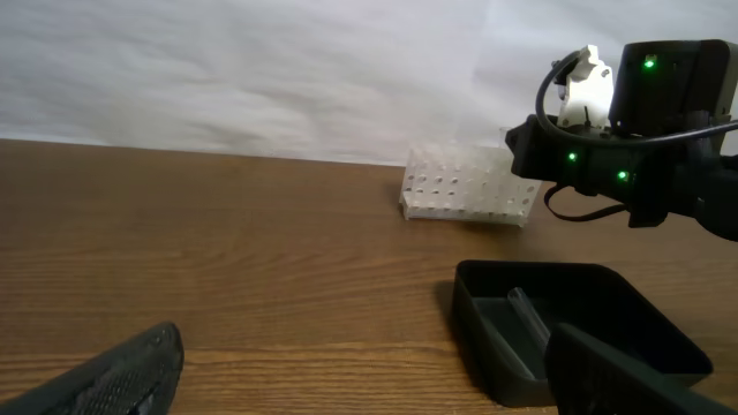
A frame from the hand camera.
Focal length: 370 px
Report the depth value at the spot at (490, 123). Its depth is about 64.7cm.
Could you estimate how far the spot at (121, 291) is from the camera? Depth: 33.5cm.
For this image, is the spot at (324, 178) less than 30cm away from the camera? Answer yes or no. No
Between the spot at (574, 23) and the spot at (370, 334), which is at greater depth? The spot at (574, 23).
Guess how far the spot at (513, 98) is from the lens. It's 62.9cm away.
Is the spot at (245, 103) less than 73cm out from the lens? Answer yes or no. Yes
